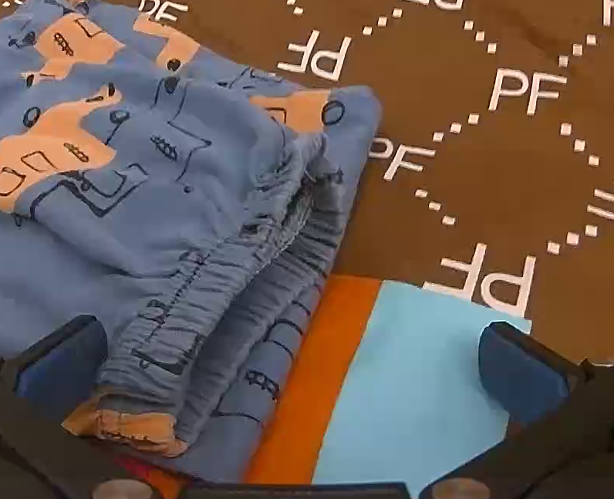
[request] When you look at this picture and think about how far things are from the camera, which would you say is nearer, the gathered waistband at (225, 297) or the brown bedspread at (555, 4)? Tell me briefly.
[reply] It looks like the gathered waistband is nearer.
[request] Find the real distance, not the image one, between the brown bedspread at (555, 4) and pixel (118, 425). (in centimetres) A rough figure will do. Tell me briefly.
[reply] I'd say 25 centimeters.
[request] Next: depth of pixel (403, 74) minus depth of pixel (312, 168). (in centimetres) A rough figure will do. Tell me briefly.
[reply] About 7 centimeters.
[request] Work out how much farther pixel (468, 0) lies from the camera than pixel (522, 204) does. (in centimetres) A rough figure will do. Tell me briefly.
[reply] Something like 6 centimeters.
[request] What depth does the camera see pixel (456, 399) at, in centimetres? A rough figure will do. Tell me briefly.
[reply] Maybe 14 centimeters.
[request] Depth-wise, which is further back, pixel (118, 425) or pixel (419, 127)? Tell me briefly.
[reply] Pixel (419, 127) is deeper.
